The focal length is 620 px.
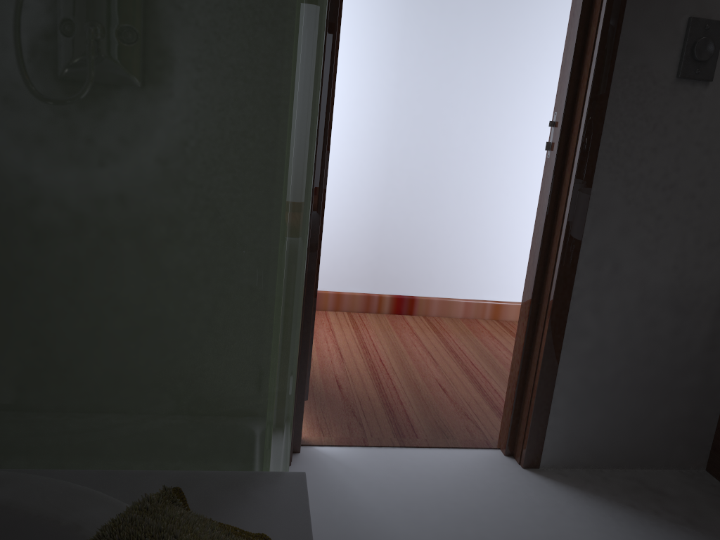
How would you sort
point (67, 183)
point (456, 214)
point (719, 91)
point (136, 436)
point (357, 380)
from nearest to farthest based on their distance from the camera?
point (67, 183)
point (136, 436)
point (719, 91)
point (357, 380)
point (456, 214)

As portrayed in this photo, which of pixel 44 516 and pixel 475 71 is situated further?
pixel 475 71

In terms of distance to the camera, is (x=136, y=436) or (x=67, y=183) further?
(x=136, y=436)

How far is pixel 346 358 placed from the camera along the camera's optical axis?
110 inches

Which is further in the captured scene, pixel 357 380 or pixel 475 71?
pixel 475 71

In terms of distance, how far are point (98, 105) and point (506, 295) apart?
300 cm

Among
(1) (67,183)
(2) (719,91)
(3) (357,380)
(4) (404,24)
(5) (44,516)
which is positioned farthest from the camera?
(4) (404,24)

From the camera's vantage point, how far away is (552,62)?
3307 millimetres

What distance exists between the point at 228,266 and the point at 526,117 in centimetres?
275

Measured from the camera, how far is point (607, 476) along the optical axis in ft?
6.66

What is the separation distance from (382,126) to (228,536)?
2.68 meters

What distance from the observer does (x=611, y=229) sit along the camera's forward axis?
73.4 inches

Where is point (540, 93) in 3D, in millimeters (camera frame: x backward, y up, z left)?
(-3339, 943, -966)

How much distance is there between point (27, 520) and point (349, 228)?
2.62 m

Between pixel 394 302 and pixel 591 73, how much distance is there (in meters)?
1.94

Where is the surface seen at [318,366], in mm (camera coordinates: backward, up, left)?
(-2665, -413, 176)

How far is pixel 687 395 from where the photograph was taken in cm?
205

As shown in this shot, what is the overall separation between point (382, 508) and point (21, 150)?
1.31 m

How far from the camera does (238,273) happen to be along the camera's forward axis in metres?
0.98

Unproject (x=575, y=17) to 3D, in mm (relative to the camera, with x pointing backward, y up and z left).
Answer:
(-1796, 728, -621)

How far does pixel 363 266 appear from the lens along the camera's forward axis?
3.43 meters

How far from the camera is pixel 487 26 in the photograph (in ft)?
10.5

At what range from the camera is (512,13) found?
3.22 m
